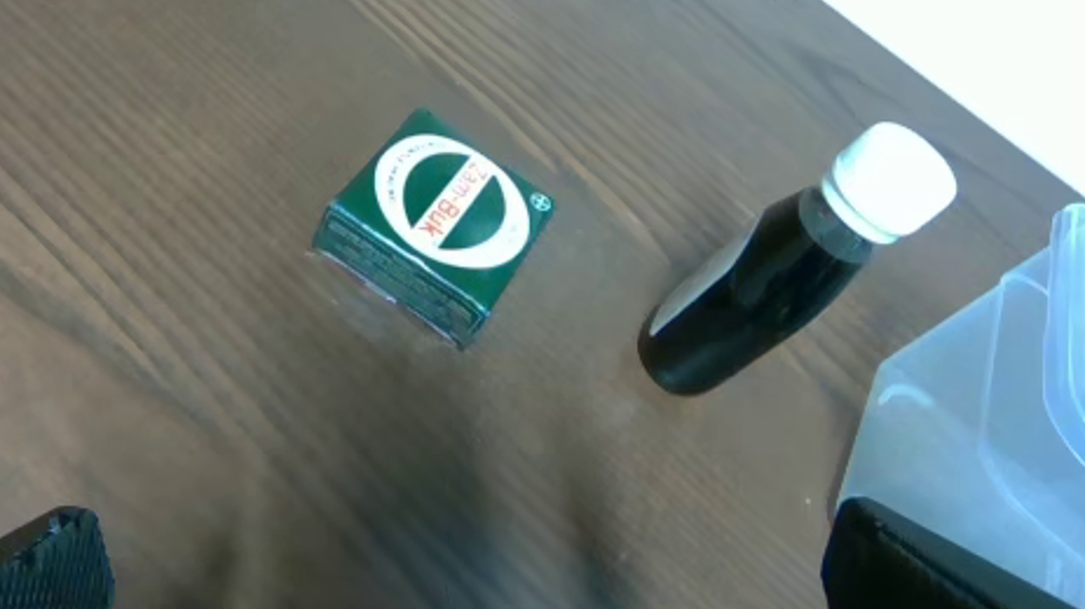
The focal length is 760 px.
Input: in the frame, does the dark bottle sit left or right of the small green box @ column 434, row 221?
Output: right
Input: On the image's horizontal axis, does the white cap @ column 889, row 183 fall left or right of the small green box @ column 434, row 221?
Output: right
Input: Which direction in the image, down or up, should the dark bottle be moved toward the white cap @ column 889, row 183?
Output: up
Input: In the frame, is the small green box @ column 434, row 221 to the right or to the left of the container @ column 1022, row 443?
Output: left
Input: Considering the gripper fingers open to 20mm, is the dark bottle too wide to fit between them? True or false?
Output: true
